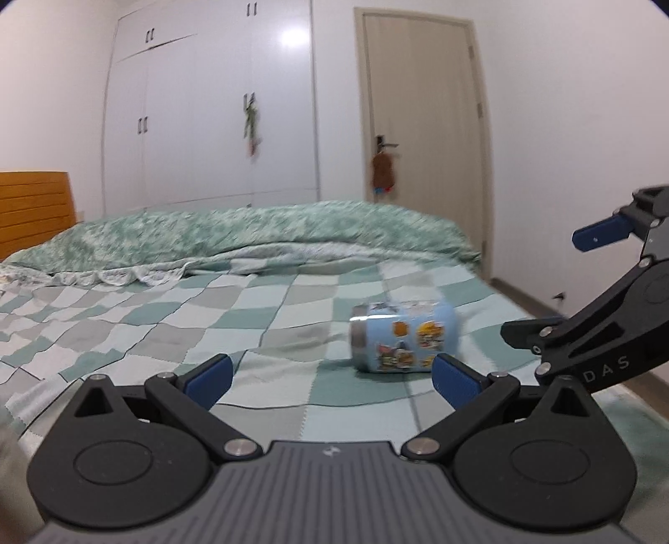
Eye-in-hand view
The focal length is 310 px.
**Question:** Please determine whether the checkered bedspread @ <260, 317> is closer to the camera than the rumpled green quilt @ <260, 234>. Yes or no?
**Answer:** yes

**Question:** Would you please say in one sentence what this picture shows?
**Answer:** The picture shows a black gripper with blue pads in front of a light blue, cartoon-decorated container lying on a bed with checkered bedding.

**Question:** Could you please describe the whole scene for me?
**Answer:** The photo shows a bedroom seen from just above a bed, with black gripper fingers with blue pads in the foreground. A light blue cup-like container with cartoon pictures lies on its side on checkered green, grey and white bedding, with a green patterned cover behind it. In the background are white wardrobe doors, a pale door and white walls.

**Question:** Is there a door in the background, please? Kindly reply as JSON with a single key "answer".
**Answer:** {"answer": "yes"}

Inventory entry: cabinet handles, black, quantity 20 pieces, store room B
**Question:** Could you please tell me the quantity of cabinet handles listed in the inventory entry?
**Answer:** 20 pieces

